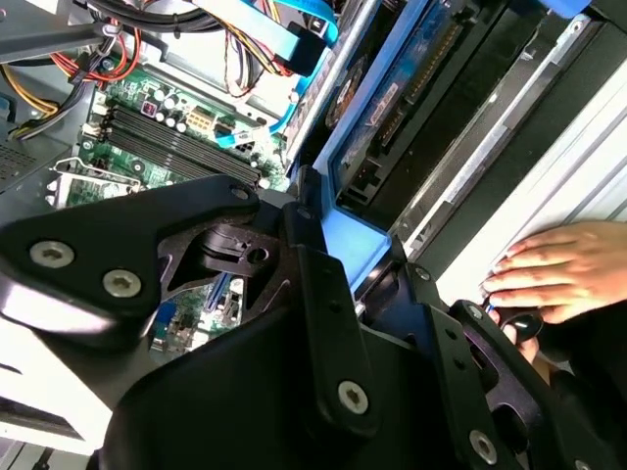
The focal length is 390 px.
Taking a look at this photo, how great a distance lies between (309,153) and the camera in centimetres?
20.6

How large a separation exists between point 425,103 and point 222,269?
0.085 m

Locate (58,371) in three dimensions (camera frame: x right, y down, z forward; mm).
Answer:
(-42, 23, 63)

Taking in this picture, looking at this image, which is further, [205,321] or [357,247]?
[205,321]

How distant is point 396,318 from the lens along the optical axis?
11.4cm

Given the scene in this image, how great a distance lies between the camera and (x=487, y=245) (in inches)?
16.53

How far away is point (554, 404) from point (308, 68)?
0.403ft

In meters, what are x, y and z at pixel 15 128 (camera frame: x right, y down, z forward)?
(-0.246, -0.087, 0.318)

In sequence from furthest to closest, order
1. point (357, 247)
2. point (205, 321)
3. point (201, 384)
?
1. point (205, 321)
2. point (357, 247)
3. point (201, 384)

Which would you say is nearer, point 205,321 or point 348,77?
point 348,77

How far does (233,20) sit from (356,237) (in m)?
0.083

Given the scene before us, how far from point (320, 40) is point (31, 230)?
105 millimetres

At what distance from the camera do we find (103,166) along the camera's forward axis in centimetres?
34.0

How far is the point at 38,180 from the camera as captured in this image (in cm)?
30.5

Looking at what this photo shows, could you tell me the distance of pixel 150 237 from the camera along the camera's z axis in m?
0.079

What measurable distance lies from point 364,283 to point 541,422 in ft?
0.218

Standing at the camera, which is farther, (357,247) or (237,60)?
(237,60)

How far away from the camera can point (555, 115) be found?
17.3 centimetres

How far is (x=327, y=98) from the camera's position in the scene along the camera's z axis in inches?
7.53

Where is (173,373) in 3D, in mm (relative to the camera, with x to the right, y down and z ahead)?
(-22, 23, 62)

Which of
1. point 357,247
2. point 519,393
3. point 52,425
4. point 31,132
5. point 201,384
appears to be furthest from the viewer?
point 31,132

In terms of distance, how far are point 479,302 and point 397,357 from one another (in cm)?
40.6

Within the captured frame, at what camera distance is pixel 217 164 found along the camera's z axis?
339 millimetres
